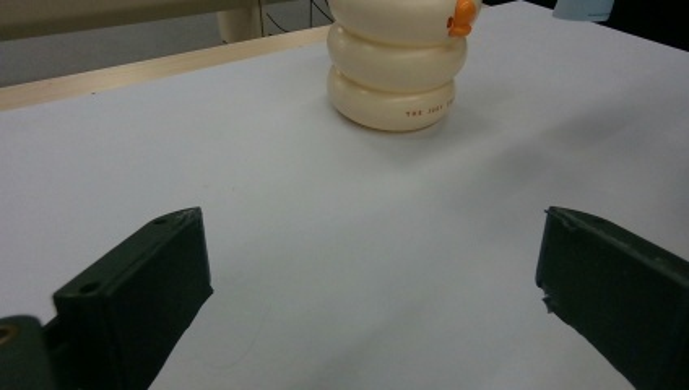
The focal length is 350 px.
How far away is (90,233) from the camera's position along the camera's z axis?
7.54 inches

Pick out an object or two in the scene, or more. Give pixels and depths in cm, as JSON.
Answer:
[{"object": "cup", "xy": [398, 73], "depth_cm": 23.3}]

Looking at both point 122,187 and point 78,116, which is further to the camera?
point 78,116

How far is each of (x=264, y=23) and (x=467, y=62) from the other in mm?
1525

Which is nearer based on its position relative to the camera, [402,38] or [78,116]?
[402,38]

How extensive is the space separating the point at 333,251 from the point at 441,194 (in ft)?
0.275

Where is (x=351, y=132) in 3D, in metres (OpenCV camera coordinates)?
(0.006, -0.048, 0.273)

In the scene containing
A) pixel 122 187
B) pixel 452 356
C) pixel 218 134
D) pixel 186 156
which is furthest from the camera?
pixel 218 134

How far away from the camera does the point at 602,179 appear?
249 mm

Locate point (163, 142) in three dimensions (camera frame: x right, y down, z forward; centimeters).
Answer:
(-13.0, -3.8, 25.2)

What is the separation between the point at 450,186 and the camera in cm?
23.6

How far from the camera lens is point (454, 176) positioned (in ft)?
0.798

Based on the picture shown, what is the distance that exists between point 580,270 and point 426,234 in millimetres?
125

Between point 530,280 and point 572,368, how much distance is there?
4.4 cm

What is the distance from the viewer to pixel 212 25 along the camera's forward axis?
6.960ft

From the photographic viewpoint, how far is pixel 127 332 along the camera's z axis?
63 mm

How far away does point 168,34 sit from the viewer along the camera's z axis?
6.727ft

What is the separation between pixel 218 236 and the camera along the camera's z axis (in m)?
0.195
